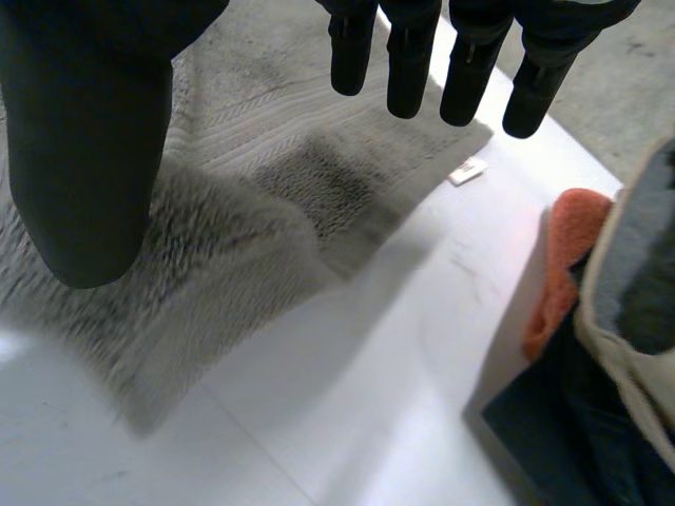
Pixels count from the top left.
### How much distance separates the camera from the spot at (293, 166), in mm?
Approximately 223 mm.

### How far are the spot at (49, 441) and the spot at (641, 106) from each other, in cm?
Approximately 60.5 cm.

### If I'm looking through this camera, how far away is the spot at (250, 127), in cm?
Approximately 22.5 cm.

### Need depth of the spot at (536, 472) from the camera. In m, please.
Approximately 0.157 m.

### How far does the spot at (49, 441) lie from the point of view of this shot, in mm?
Approximately 113 mm.

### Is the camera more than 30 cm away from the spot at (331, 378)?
No.

